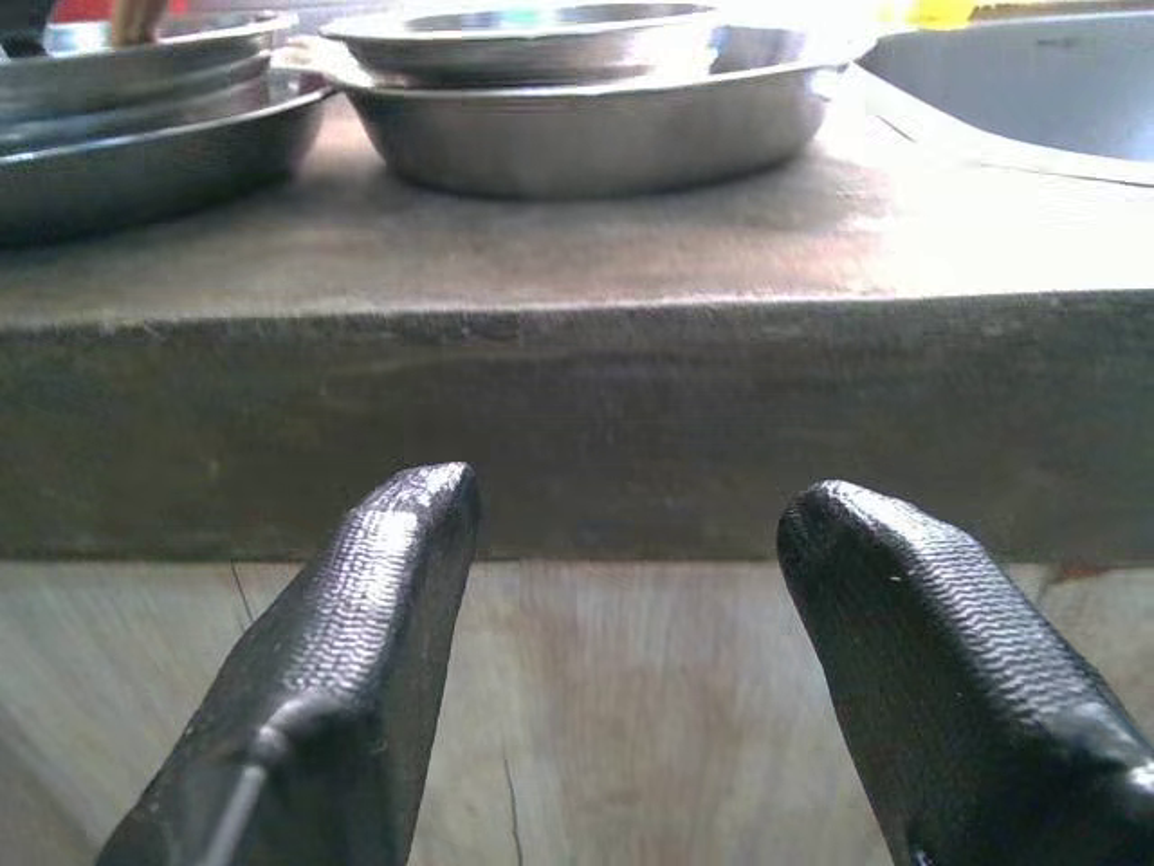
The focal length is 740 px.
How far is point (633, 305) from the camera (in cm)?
15.7
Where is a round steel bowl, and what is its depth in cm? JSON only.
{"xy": [514, 46], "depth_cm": 19.2}
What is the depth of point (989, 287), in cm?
15.3
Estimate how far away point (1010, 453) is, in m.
0.171
